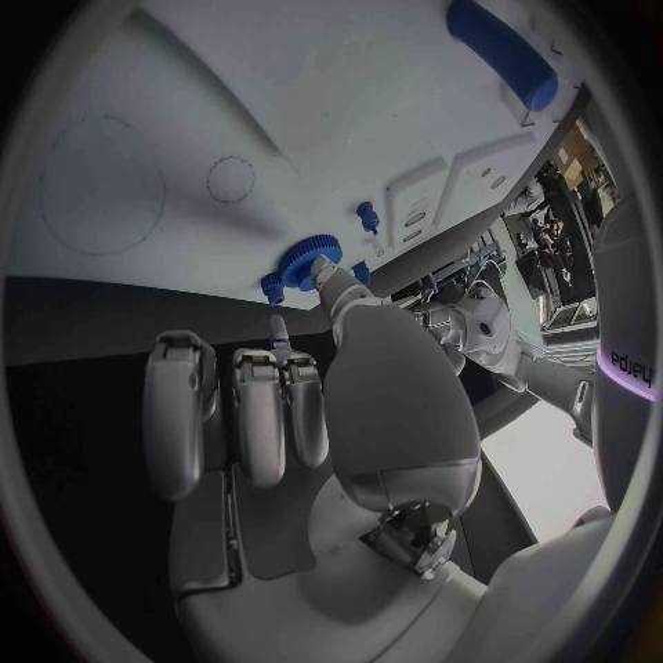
Of the surface at 258,165 and the gear at pixel 308,257, which sits deeper in the scene? -> The gear at pixel 308,257.
How far from the camera would you say the surface at 200,189 is? I need it in centimetres. -> 6.4 cm.
Tell which is farther away: the surface at 354,180 or the surface at 238,290. -> The surface at 238,290.
